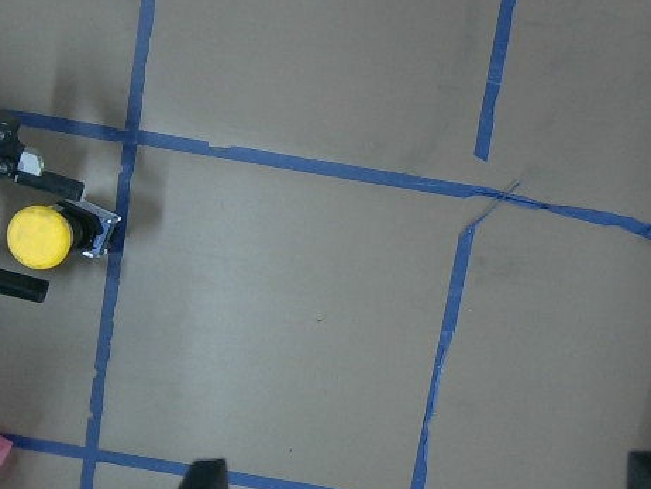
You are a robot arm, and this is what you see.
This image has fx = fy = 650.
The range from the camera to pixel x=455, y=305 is 46.2 centimeters.
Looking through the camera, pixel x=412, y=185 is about 45.4 centimeters away.
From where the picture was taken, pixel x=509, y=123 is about 44.3 centimeters away.
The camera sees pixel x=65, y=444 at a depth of 50.1 centimeters.
